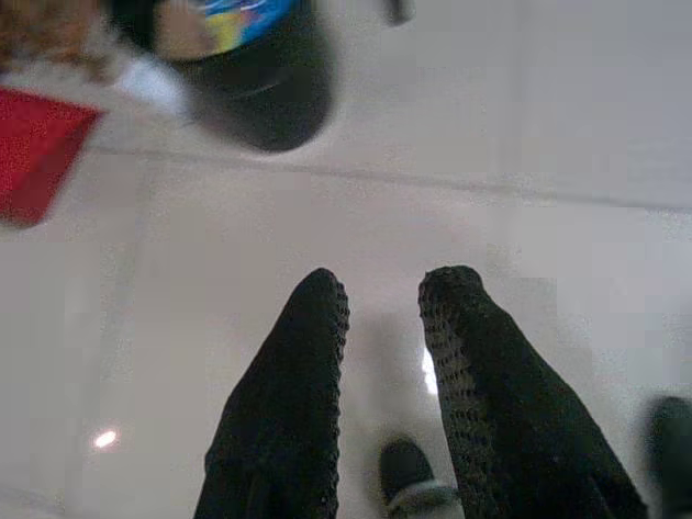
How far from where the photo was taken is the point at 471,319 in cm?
7.4

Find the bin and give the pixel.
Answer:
[258,74]

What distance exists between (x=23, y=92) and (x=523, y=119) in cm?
83.6

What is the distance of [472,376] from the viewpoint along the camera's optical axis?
0.07m

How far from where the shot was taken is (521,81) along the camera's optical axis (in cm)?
61.3

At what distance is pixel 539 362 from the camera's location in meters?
0.07

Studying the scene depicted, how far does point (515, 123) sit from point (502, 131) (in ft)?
0.07

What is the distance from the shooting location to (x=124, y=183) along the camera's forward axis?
714mm

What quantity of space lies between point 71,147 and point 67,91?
10.8cm

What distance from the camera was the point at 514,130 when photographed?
23.21 inches

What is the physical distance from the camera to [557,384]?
0.205 feet

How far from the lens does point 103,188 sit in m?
0.72

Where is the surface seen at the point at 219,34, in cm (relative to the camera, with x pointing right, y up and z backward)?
(-11.9, 21.1, -41.3)

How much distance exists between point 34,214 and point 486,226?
72.8cm

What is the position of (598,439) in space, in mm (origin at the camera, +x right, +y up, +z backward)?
(35, -25, -61)
